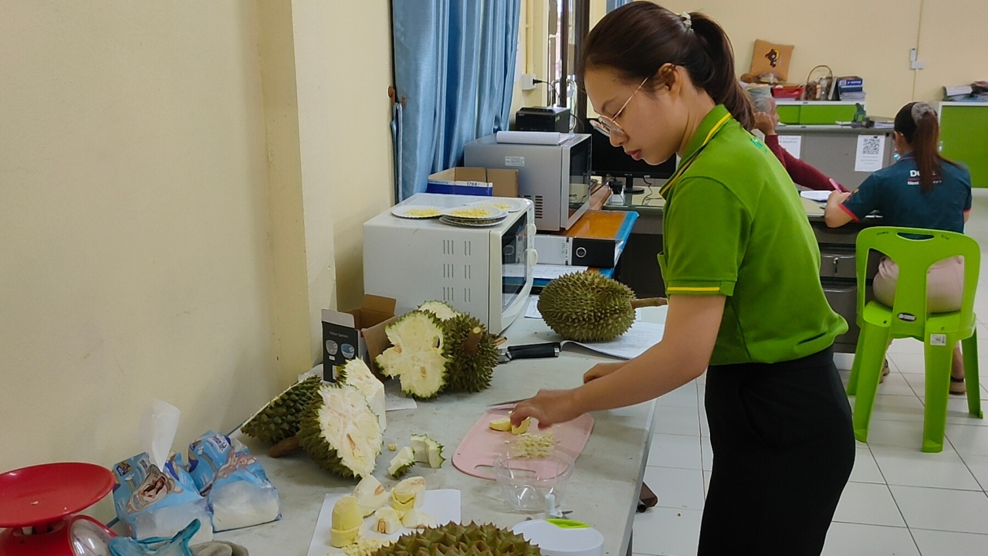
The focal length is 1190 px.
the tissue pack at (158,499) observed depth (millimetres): 2048
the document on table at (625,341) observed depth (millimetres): 2958
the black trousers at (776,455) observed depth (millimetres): 2329
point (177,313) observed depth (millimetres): 2356
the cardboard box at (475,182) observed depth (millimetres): 3564
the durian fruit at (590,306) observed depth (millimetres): 2913
